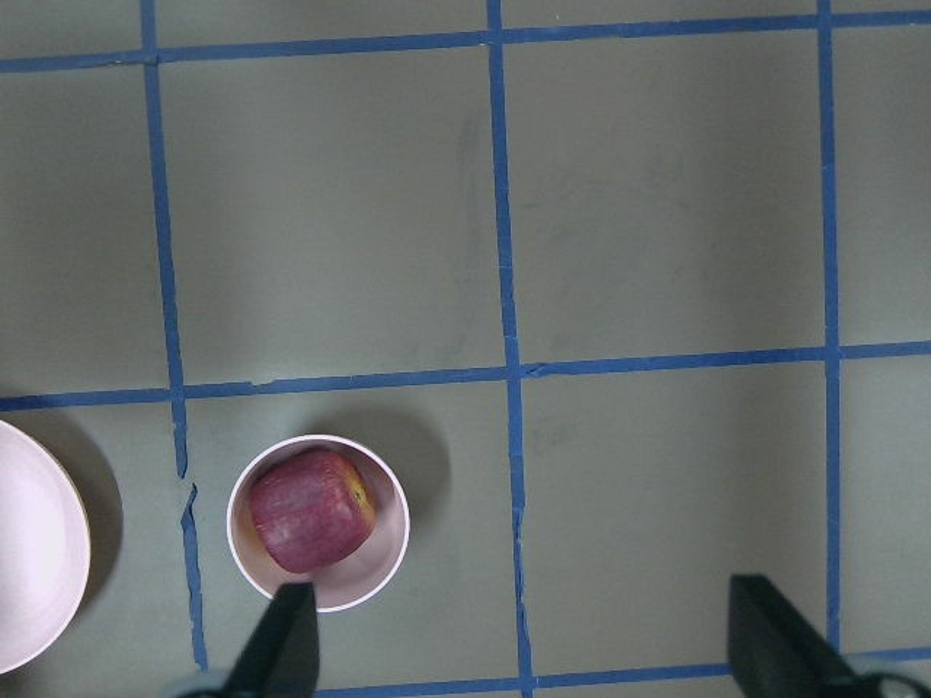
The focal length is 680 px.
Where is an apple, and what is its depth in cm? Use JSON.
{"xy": [312, 505], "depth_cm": 43.4}
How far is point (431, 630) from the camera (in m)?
0.508
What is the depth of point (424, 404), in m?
0.493
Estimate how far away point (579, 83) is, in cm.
47.4
